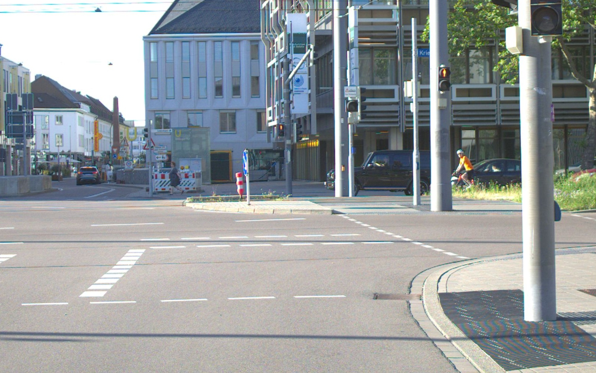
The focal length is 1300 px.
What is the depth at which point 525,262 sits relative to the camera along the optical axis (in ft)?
58.7

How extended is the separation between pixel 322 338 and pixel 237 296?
3.10 meters

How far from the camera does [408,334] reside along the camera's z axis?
35.9 ft

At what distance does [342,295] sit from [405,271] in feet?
9.08

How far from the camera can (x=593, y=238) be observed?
22.7 metres

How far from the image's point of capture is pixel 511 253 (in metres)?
19.5

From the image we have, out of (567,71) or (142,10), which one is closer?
(142,10)

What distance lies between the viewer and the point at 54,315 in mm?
12077

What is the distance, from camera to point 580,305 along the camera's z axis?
503 inches

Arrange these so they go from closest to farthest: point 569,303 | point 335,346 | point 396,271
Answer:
point 335,346 → point 569,303 → point 396,271

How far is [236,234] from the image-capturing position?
23.6 metres

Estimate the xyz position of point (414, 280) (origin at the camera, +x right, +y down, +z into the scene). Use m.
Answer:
(1.38, 1.10, 15.37)

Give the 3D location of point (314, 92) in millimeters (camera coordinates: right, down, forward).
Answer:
(854, -4810, 66895)

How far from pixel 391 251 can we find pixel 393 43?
4679 cm

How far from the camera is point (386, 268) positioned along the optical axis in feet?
55.9

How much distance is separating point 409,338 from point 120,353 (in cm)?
247

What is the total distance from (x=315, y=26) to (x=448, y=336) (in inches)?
2229

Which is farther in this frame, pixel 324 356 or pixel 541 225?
pixel 541 225

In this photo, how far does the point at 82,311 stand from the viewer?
12425mm

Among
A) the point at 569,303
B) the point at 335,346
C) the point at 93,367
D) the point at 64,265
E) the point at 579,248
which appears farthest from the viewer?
the point at 579,248

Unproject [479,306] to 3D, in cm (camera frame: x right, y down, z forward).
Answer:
(180, 118, 1295)

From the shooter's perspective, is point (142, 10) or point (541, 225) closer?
point (541, 225)

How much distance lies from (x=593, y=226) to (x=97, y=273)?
40.3 feet
